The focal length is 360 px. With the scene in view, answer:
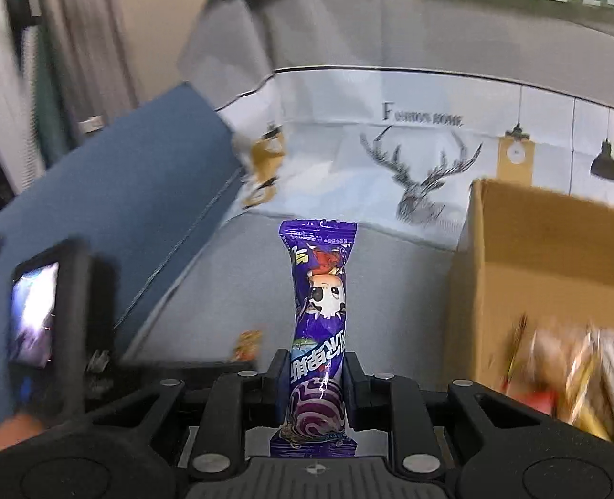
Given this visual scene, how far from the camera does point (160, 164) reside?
0.40 meters

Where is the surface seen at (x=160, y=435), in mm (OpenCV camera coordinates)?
(-32, 39, 64)

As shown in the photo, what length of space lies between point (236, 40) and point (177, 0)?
0.40m

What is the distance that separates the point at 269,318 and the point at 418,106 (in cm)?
39.6

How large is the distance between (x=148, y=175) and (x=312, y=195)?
0.804 feet

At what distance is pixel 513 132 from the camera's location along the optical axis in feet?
1.56

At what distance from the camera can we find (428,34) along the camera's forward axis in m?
0.46

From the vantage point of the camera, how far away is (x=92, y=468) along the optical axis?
47 mm

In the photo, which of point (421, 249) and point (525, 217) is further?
point (421, 249)

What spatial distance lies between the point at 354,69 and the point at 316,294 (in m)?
0.48

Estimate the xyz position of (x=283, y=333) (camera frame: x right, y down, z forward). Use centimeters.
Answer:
(-2.4, 8.5, 35.6)

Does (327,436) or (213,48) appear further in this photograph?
(213,48)

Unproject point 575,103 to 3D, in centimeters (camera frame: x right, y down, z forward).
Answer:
(42.3, -24.5, 41.6)

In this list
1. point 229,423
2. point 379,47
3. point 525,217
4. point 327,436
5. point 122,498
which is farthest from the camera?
point 379,47

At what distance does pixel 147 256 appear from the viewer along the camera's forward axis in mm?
378

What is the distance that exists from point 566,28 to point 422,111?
0.30 metres

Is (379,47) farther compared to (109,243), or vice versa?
(379,47)

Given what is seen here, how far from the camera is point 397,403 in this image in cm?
7.6

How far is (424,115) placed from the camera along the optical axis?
519mm

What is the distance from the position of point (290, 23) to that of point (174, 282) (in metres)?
0.44

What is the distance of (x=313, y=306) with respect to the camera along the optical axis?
13.6 cm

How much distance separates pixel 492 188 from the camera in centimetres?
30.8

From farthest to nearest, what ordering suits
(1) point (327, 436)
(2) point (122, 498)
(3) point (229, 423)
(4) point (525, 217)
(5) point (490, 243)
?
(5) point (490, 243), (4) point (525, 217), (1) point (327, 436), (3) point (229, 423), (2) point (122, 498)
